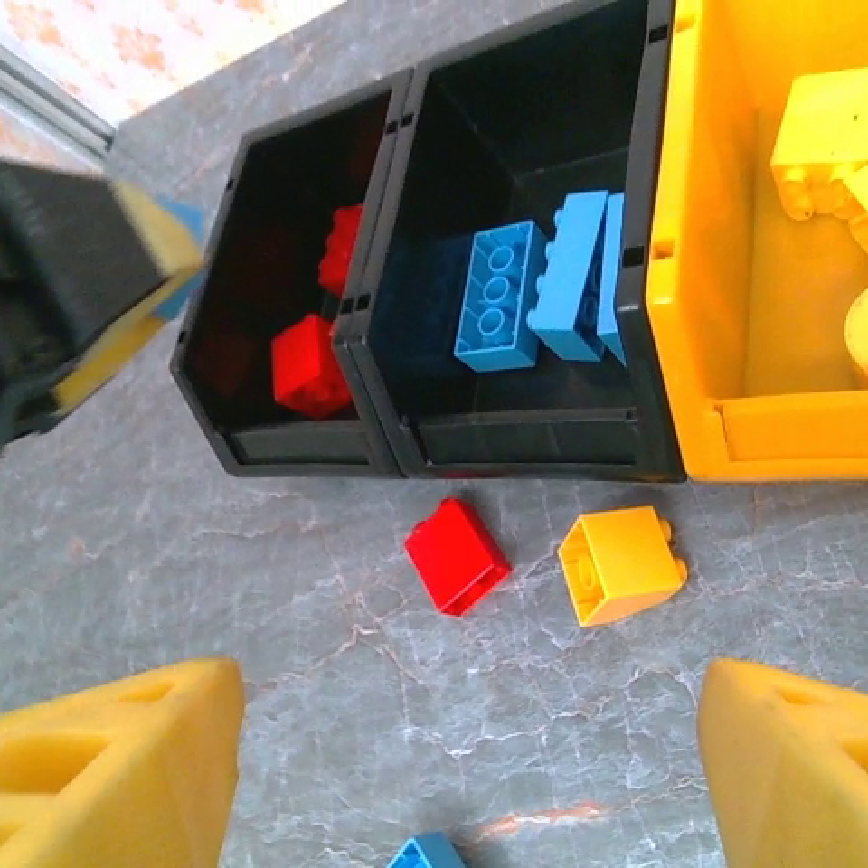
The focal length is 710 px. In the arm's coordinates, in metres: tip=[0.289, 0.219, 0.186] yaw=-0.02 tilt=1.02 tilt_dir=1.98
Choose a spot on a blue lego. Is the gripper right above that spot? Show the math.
Blue lego: pixel (492, 339)
Going straight down, the gripper lands at: (777, 727)
Offset right in the image ~ -0.084 m
Offset up in the image ~ 0.158 m
Image right, in the arm's axes = (cos(yaw), sin(yaw)) = (cos(-0.02), sin(-0.02)) = (1.000, -0.020)
Image up, in the arm's axes = (-sin(yaw), cos(yaw)) = (0.020, 1.000)
Move = offset right * image right + offset up * image up = -0.084 * (1.000, -0.020) + 0.158 * (0.020, 1.000) = (-0.081, 0.160) m
Goal = tip + move = (0.289, 0.219) + (-0.081, 0.160) = (0.208, 0.379) m
Distance to move = sqrt((-0.081)**2 + 0.160**2) = 0.179 m
Lined up (within 0.02 m)? 0.179 >= 0.02, so no
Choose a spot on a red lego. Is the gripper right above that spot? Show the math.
Red lego: pixel (452, 550)
Going straight down, the gripper lands at: (777, 727)
Offset right in the image ~ -0.112 m
Offset up in the image ~ 0.071 m
Image right, in the arm's axes = (cos(yaw), sin(yaw)) = (cos(-0.02), sin(-0.02)) = (1.000, -0.020)
Image up, in the arm's axes = (-sin(yaw), cos(yaw)) = (0.020, 1.000)
Move = offset right * image right + offset up * image up = -0.112 * (1.000, -0.020) + 0.071 * (0.020, 1.000) = (-0.111, 0.073) m
Goal = tip + move = (0.289, 0.219) + (-0.111, 0.073) = (0.178, 0.292) m
Distance to move = sqrt((-0.111)**2 + 0.073**2) = 0.133 m
Lined up (within 0.02 m)? 0.133 >= 0.02, so no
